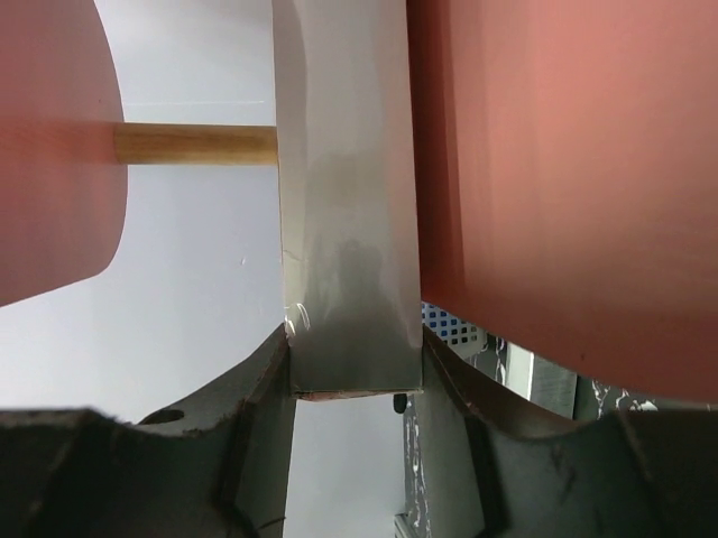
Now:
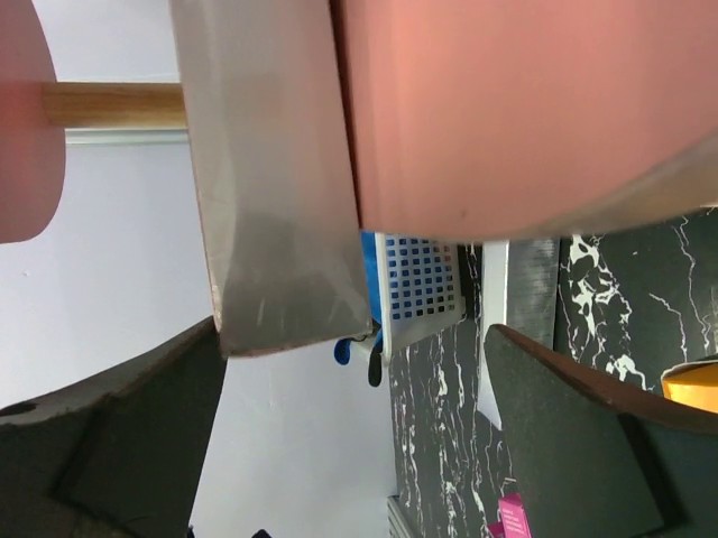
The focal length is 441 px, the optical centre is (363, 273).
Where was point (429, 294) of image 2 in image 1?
[454, 327]
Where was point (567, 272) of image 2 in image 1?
hidden
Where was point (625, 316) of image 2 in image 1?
hidden
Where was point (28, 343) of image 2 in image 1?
[55, 348]
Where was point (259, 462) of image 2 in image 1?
hidden
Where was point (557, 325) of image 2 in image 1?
hidden
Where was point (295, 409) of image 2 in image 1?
[308, 424]
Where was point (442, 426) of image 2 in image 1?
hidden
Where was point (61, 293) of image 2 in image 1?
[88, 300]
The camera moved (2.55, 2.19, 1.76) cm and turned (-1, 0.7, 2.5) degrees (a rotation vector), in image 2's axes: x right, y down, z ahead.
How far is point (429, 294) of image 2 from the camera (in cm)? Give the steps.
Same point in image 1: (454, 327)
Lens distortion: small
With the camera's turn undone = (454, 327) rotated by (1, -0.7, -2.5) degrees = (450, 315)
Disparity in x = 450 - 429 = 21 px
Pixels from centre = 450 - 363 = 87 px
Depth = (focal length × move right - pixels from centre × move ahead) / disparity = (441 × 2.55 - 87 × 1.76) / 21 = (1124.55 - 153.12) / 21 = 971.43 / 21 = 46.3 cm
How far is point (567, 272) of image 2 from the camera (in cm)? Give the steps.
Same point in image 1: hidden, so can't triangulate
Depth ≈ 32.2 cm
